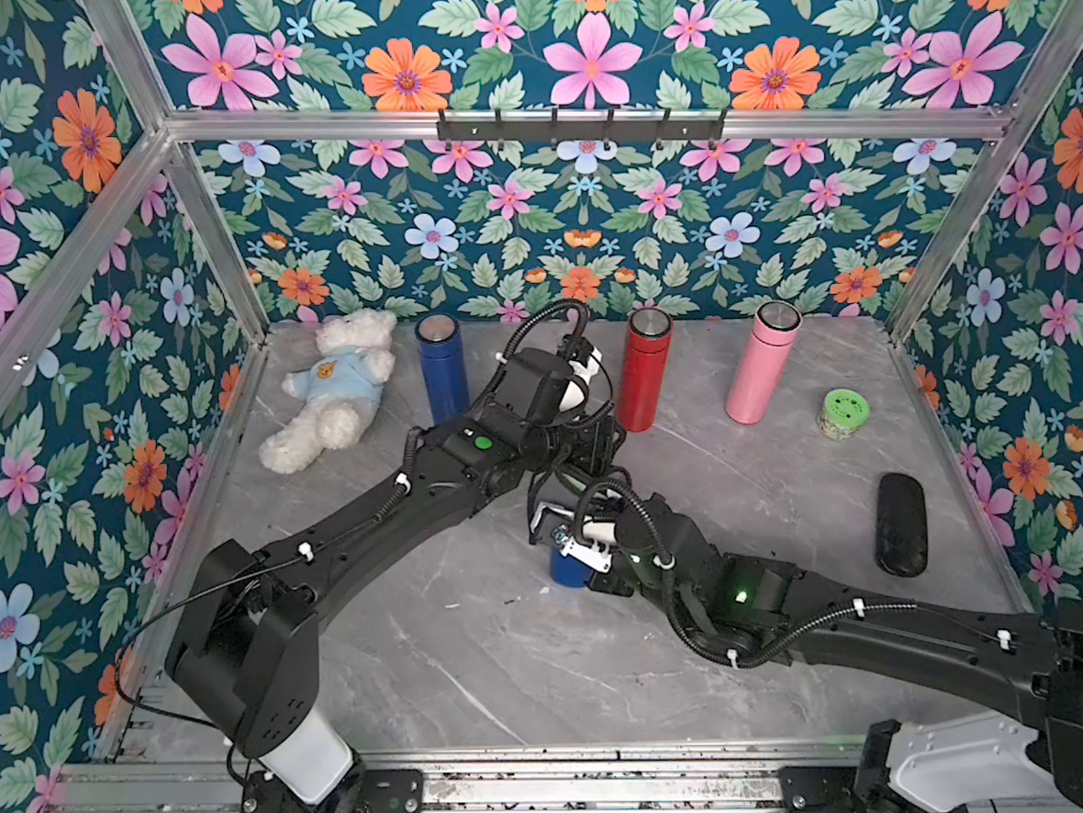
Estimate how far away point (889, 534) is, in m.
0.937
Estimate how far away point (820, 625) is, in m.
0.516
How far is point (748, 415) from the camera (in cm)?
109.2
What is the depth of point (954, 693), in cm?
48.1
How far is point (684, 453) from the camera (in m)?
1.068
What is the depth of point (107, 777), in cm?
78.4
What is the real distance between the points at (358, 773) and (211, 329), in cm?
76.5
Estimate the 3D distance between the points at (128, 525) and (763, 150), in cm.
104.8
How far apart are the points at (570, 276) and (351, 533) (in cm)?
76.8
